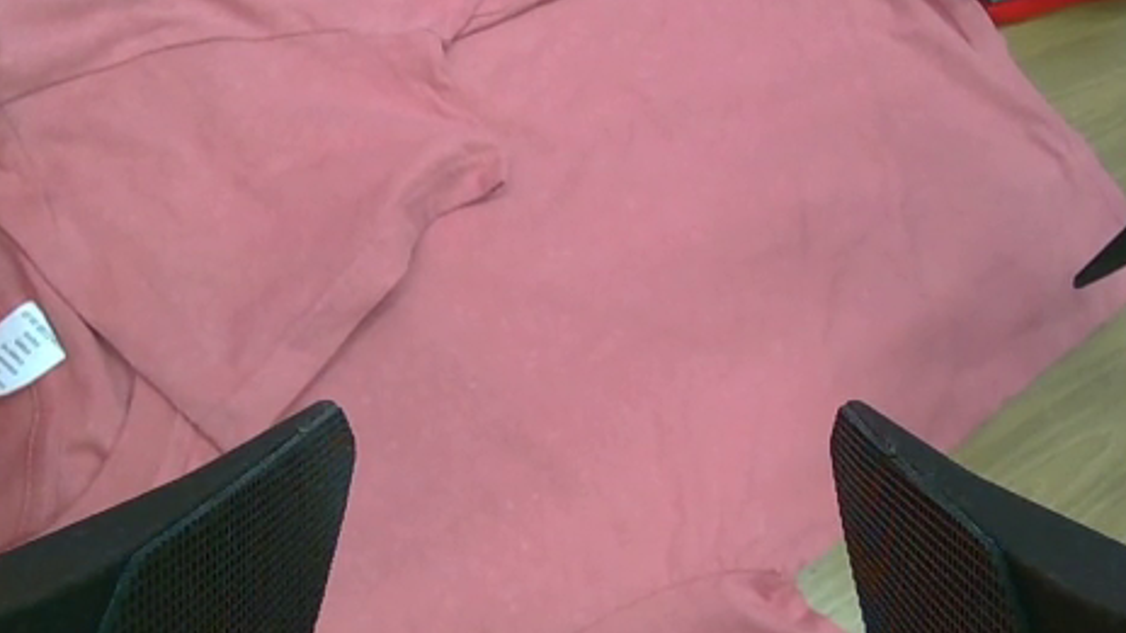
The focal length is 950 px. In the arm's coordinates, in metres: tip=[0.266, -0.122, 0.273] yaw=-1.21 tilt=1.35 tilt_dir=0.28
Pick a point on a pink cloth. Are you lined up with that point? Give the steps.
Pink cloth: at (588, 161)
Going straight down, the gripper lands at: (384, 625)
Offset right in the image ≈ 0.077 m
Offset up in the image ≈ 0.227 m
Image right, in the arm's axes = (cos(yaw), sin(yaw)) = (cos(-1.21), sin(-1.21)) = (0.353, -0.936)
Image up, in the arm's axes = (-sin(yaw), cos(yaw)) = (0.936, 0.353)
Move = offset right × image right + offset up × image up = 0.077 × (0.353, -0.936) + 0.227 × (0.936, 0.353) = (0.240, 0.008) m
Target = tip + move = (0.266, -0.122) + (0.240, 0.008) = (0.506, -0.114) m
Distance to move = √(0.240² + 0.008²) = 0.240 m
Lined up (within 0.02 m)? 0.240 ≥ 0.02, so no
